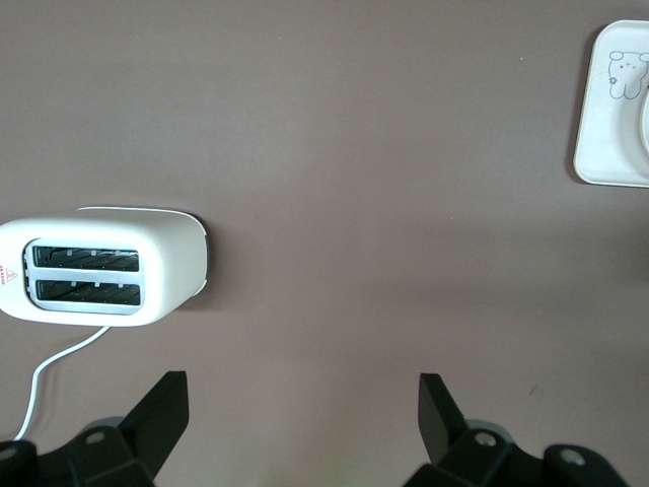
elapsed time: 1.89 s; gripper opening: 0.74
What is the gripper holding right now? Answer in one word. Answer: Nothing
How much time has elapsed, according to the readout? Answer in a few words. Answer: 1.89 s
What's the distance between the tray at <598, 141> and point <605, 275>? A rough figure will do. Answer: Close to 20 centimetres.
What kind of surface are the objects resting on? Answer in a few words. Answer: A plain grey-brown surface
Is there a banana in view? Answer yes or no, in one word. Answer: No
